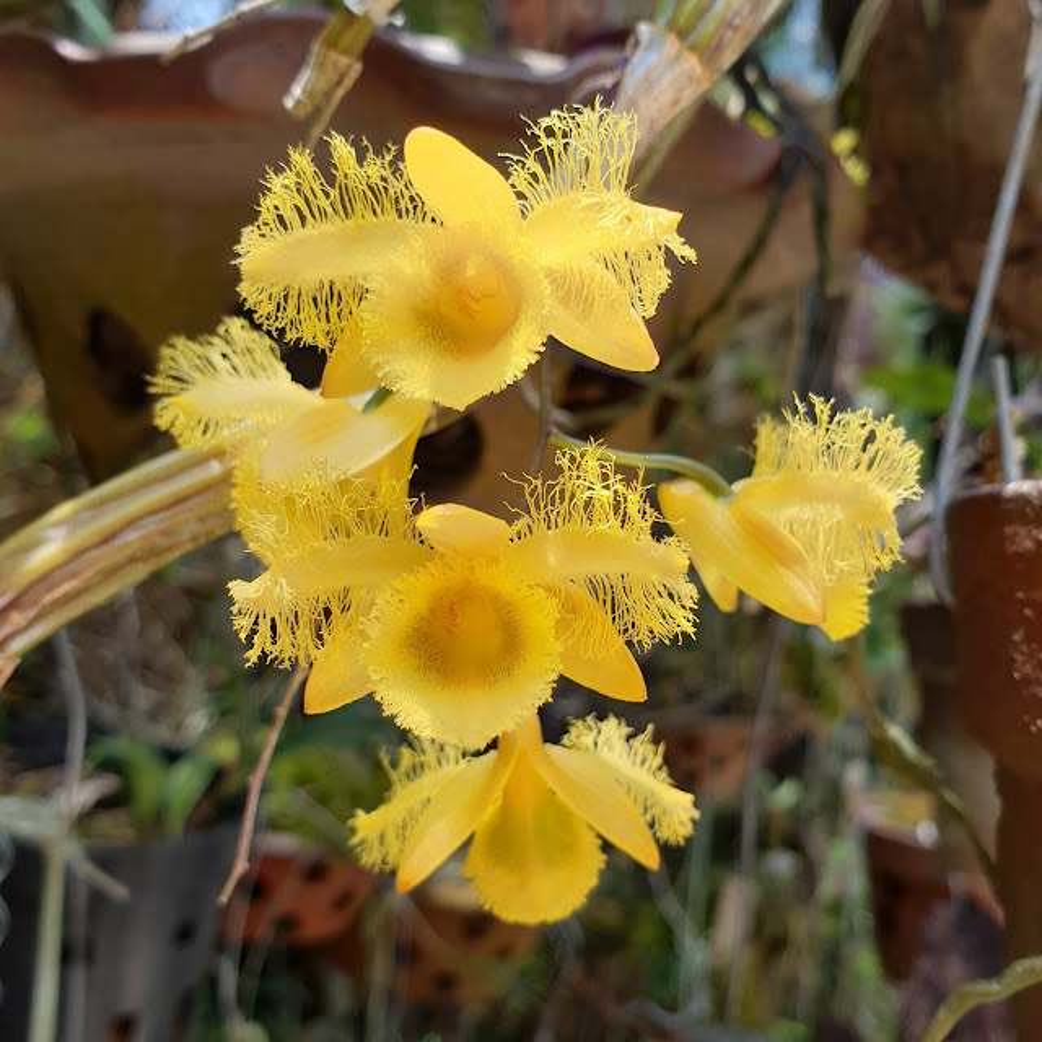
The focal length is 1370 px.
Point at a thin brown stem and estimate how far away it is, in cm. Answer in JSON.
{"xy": [258, 783], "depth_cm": 14.9}
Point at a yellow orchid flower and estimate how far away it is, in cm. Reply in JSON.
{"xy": [461, 596], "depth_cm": 13.2}
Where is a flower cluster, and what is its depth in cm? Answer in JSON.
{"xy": [472, 573], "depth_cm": 13.0}
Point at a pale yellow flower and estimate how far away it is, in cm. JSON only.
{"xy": [463, 258], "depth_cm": 12.8}
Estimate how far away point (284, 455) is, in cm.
13.3
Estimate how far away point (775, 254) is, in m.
0.21
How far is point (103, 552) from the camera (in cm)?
14.8
